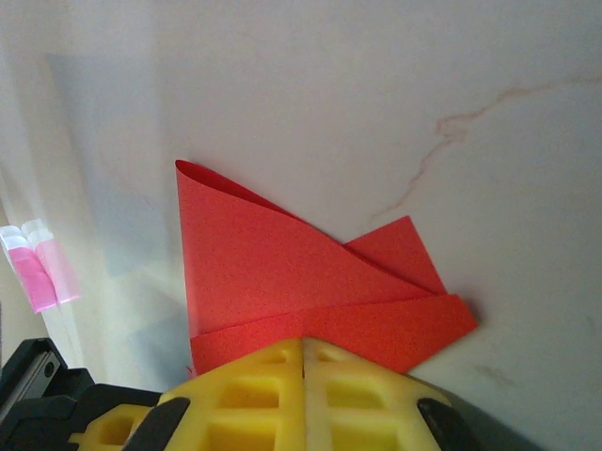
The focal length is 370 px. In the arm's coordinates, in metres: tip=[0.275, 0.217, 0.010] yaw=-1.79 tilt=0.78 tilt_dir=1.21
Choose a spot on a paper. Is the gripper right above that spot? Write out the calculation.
Paper: pixel (282, 272)
Spot straight below the gripper: (308, 354)
Error right in the image ≈ -0.005 m
Error up in the image ≈ 0.023 m
Image right, in the arm's axes = (cos(yaw), sin(yaw)) = (cos(-1.79), sin(-1.79)) = (-0.217, -0.976)
Image up, in the arm's axes = (-sin(yaw), cos(yaw)) = (0.976, -0.217)
Move = error right · image right + error up · image up = -0.005 · (-0.217, -0.976) + 0.023 · (0.976, -0.217) = (0.024, 0.000) m
Goal = tip + move = (0.275, 0.217) + (0.024, 0.000) = (0.299, 0.217) m
Distance to move = √(0.024² + 0.000²) = 0.024 m
Lined up (within 0.02 m)? 0.024 ≥ 0.02, so no
